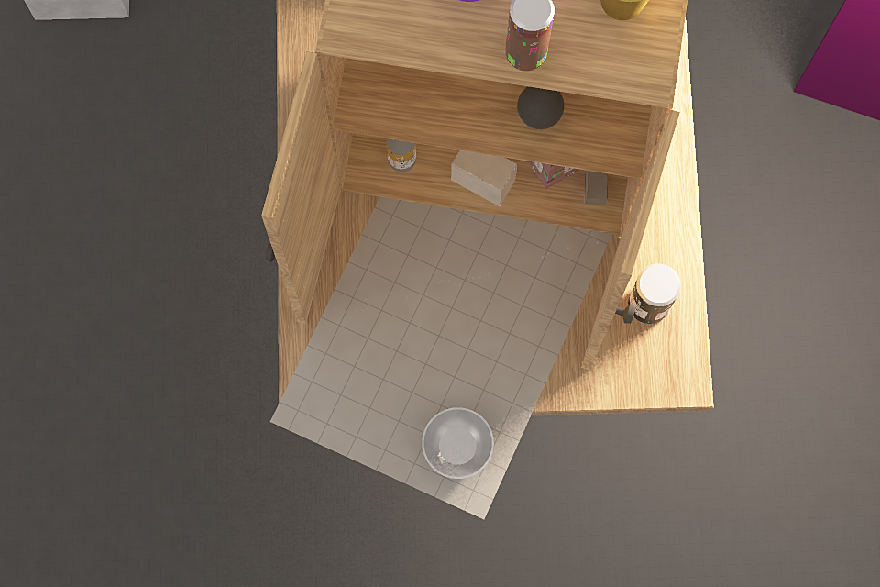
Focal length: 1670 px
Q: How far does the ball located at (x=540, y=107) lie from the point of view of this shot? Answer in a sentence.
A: The ball located at (x=540, y=107) is at a depth of 232 centimeters.
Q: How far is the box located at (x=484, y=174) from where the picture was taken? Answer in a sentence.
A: From where the picture was taken, the box located at (x=484, y=174) is about 257 centimeters away.
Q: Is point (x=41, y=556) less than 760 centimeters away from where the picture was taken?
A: Yes.
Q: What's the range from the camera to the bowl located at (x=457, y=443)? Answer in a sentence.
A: The camera sees the bowl located at (x=457, y=443) at a depth of 255 centimeters.
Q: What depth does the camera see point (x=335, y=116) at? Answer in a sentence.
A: From the viewpoint of this photo, point (x=335, y=116) is 239 centimeters away.
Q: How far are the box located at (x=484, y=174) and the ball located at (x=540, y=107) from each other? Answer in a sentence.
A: The ball located at (x=540, y=107) lies at a distance from the box located at (x=484, y=174) of about 27 centimeters.
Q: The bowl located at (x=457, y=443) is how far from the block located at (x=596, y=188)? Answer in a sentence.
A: The actual distance between the block located at (x=596, y=188) and the bowl located at (x=457, y=443) is close to 46 centimeters.
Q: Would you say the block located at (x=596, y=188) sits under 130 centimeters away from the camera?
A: No.
